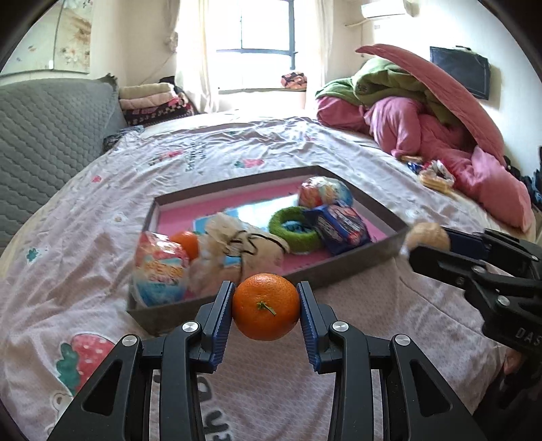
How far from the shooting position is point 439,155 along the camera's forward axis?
43.6 centimetres

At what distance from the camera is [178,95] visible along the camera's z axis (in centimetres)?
162.0

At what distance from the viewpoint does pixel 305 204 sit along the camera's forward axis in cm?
27.0

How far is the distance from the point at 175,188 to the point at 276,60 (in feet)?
11.913

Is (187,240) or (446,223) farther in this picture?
(446,223)

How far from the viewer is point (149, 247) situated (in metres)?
0.163

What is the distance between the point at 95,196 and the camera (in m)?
0.369

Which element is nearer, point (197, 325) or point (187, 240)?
point (197, 325)

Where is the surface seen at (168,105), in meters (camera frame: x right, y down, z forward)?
(-0.865, -1.111, 1.435)

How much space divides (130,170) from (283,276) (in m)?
0.542

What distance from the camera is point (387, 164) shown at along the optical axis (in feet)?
1.444

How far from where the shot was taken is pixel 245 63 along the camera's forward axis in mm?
2583

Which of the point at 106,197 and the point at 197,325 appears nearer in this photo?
the point at 197,325

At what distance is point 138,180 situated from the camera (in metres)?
0.420

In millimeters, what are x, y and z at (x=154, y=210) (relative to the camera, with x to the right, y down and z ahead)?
(-177, -35, 292)

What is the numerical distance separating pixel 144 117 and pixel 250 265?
6.280ft

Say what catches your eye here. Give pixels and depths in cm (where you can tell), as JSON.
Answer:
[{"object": "green ring", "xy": [293, 234]}, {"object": "cream pouch", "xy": [244, 251], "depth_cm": 17.1}, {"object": "shallow brown box", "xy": [359, 260], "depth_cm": 19.1}]

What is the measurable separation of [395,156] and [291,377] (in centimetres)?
68.1
